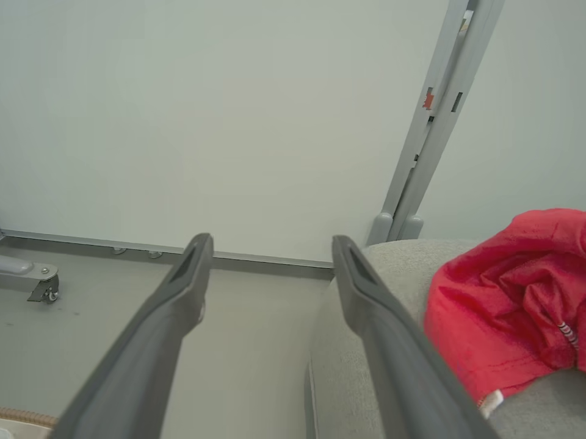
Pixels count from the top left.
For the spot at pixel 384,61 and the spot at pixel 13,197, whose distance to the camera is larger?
the spot at pixel 13,197
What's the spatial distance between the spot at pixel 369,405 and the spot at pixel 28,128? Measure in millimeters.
763 mm
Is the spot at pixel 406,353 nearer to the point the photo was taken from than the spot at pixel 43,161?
yes
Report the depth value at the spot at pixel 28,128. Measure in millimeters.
556 mm
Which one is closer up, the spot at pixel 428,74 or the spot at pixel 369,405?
the spot at pixel 369,405
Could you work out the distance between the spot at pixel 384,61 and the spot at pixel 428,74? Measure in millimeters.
82 mm
